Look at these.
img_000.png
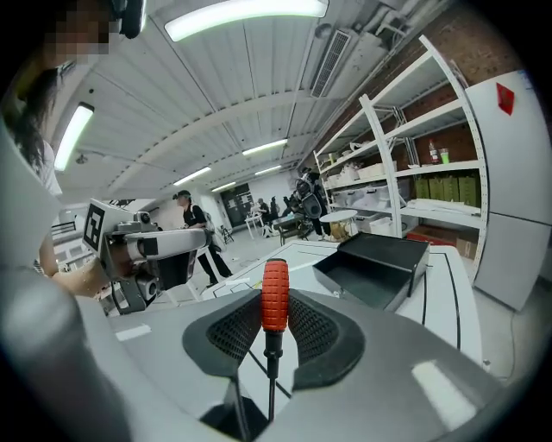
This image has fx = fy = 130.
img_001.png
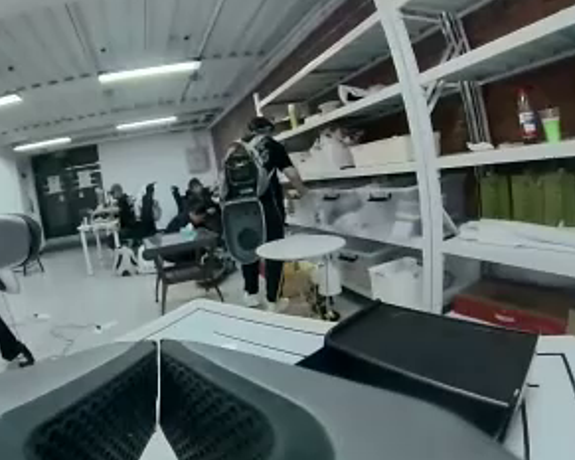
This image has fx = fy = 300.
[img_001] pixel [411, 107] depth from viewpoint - 1.60 meters
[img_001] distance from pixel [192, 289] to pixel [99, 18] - 2.97 meters
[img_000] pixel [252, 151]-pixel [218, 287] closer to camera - pixel [218, 287]
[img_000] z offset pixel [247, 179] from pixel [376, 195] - 3.56 meters
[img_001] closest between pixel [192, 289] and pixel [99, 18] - pixel [99, 18]
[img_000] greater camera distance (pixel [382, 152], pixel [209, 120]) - pixel [209, 120]
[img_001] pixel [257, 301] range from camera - 2.70 meters
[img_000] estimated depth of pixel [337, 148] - 2.62 meters
